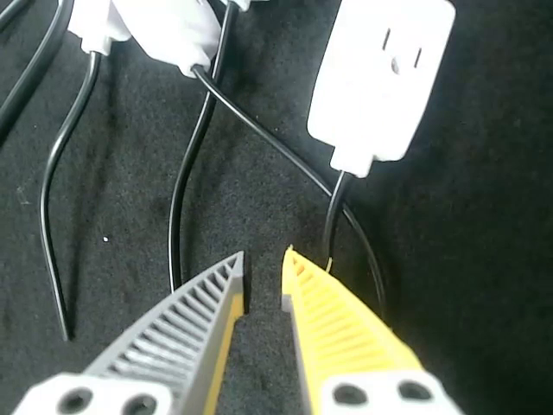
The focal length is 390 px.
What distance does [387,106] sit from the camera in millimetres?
117

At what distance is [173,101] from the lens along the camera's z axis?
163 mm

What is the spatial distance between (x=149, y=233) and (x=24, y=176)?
76 mm

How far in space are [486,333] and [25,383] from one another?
205 millimetres

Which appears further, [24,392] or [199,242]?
[24,392]

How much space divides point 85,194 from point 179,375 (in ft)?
0.401

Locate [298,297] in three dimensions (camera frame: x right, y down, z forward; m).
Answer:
(0.008, 0.026, 0.107)

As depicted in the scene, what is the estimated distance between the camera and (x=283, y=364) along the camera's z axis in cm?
14.8

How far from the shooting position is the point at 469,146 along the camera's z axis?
0.127 metres

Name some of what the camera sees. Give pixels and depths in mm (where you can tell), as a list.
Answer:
- black cord (180, 181)
- white outlet socket (380, 78): 117 mm

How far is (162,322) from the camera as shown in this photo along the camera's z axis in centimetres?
9.7

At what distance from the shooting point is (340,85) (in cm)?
12.0

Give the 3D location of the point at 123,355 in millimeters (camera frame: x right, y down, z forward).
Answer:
(-32, 34, 88)

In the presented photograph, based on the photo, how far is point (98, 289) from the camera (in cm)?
17.6

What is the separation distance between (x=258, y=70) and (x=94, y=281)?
0.382 feet

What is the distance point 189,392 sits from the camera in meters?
0.077

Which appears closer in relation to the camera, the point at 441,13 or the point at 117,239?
the point at 441,13
